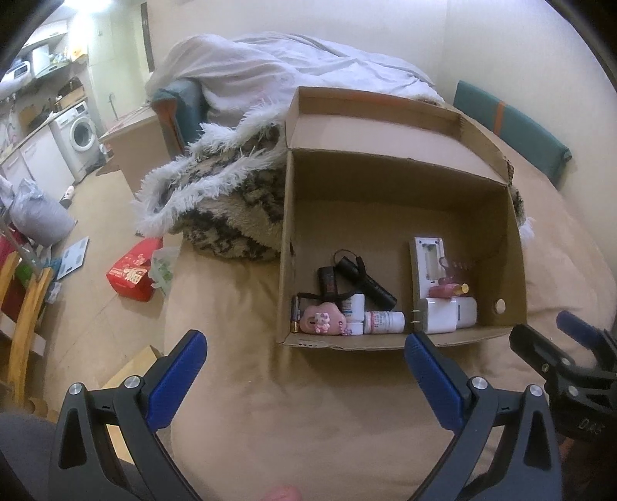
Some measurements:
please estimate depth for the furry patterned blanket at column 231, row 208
287 millimetres.
